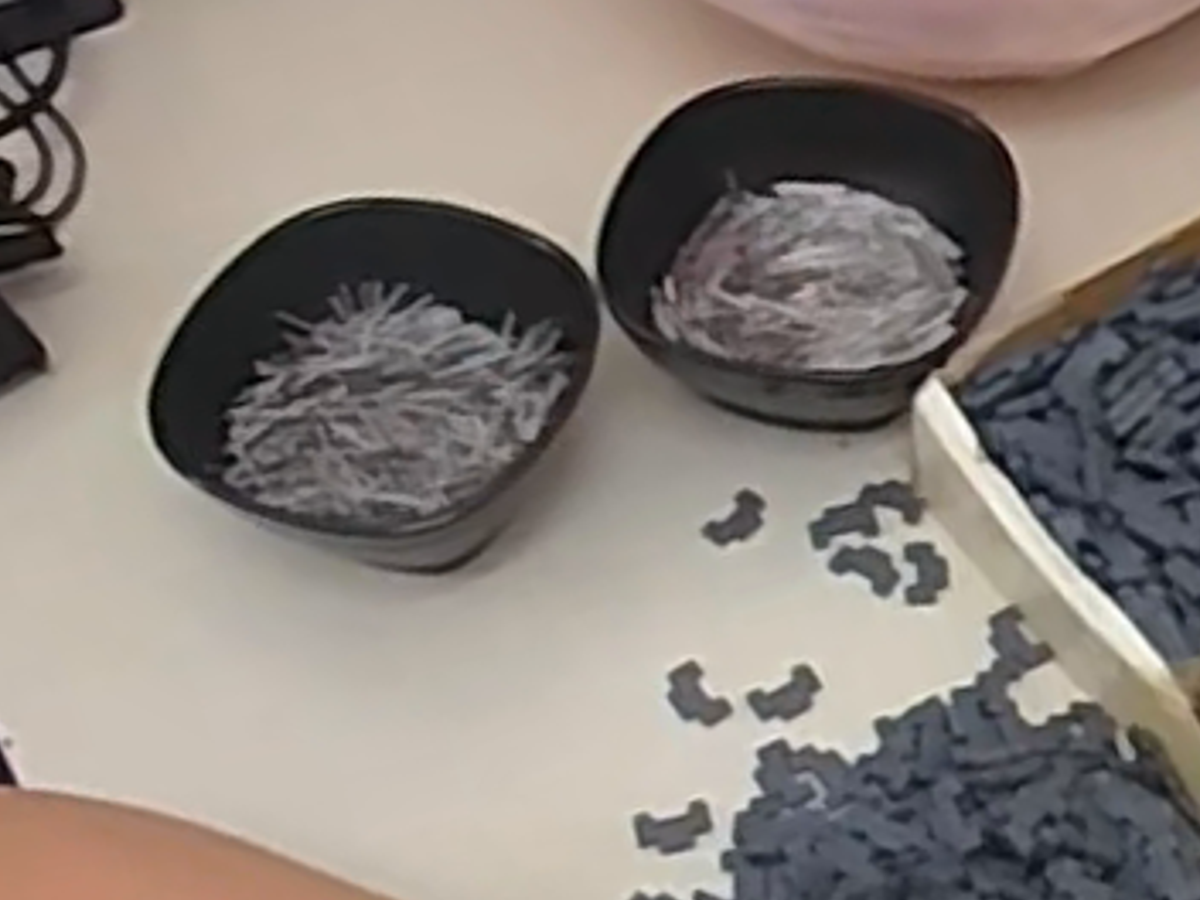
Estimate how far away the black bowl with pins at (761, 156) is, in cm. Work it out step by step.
Edge pixels: (595, 249), (1016, 249)
True span: about 11.7 cm
Span in the image = 1016 - 595 = 421 px
Focal length: about 2000 px
Distance from the camera = focal length * true span / span in the image = 2000 * 11.7 / 421 = 55.6 cm
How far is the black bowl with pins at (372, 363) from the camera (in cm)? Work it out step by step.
Edge pixels: (208, 282), (551, 452)
True span: about 10.4 cm
Span in the image = sqrt((551 - 208)^2 + (452 - 282)^2) = 383 px
Distance from the camera = focal length * true span / span in the image = 2000 * 10.4 / 383 = 54.3 cm
